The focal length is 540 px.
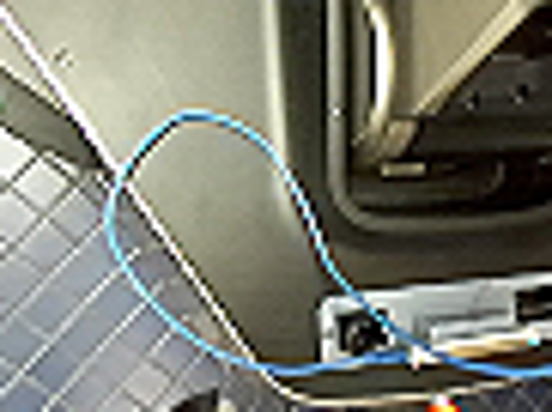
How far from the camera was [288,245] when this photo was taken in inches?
15.20

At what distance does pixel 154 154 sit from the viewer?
0.361 m

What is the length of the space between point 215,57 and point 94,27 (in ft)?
0.265

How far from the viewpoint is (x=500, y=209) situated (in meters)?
0.413

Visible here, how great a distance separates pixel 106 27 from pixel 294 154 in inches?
5.95

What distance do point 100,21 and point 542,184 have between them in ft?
1.169

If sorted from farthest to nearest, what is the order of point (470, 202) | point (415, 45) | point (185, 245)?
point (470, 202) → point (185, 245) → point (415, 45)

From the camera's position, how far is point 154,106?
0.366 meters

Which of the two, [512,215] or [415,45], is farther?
[512,215]

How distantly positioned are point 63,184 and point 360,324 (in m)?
0.427

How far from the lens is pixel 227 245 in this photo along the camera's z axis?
37.3cm

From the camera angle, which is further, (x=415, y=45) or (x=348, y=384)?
(x=348, y=384)

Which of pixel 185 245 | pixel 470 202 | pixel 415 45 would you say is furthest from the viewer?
pixel 470 202

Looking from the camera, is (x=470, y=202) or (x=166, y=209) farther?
(x=470, y=202)

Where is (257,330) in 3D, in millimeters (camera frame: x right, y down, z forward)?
(-13, 88, 383)

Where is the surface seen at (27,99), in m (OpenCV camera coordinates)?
(-0.179, -0.077, 0.397)

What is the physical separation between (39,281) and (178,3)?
0.424 metres

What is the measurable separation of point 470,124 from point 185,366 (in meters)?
0.508

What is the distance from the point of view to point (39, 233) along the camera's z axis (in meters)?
0.656

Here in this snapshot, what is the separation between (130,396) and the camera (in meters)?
0.690

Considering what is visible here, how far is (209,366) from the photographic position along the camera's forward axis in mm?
713

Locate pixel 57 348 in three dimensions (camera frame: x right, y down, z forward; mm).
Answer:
(-265, 173, 666)

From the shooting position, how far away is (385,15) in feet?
1.060
